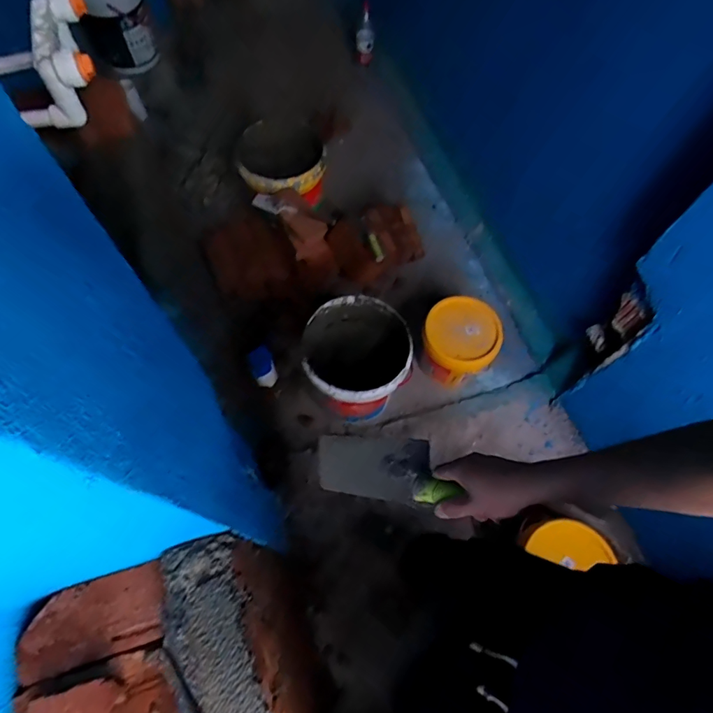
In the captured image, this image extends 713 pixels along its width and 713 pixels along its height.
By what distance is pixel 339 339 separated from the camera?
1.424 metres

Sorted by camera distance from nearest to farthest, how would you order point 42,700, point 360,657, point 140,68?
point 42,700
point 360,657
point 140,68

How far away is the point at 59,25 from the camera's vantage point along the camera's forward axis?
63.0 cm

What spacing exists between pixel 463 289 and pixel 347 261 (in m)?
0.442

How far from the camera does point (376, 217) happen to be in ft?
5.299

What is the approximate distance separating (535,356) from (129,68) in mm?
2151

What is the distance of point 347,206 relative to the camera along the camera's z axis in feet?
5.314

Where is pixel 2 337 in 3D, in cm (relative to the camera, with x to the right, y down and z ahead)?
(-19.6, -1.0, 24.9)

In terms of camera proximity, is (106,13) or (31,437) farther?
(106,13)

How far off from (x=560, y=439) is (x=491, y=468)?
1.144m

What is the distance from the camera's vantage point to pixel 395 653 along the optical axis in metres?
1.178

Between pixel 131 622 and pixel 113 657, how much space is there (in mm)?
46

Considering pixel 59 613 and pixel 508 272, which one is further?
pixel 508 272

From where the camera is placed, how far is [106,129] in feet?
2.637

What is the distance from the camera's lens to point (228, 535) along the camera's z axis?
66.0 cm

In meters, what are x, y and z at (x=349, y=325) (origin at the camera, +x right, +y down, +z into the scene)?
(-0.023, -0.096, 1.393)

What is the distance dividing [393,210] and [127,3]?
1.483 meters

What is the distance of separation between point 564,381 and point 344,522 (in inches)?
33.88

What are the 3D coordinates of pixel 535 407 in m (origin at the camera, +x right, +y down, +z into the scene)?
(0.614, 0.174, 1.551)

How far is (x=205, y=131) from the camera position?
6.857 ft

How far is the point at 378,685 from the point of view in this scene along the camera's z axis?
1.153 meters

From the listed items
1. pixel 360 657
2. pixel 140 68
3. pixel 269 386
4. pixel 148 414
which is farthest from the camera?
pixel 140 68

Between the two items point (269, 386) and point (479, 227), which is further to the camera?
point (479, 227)
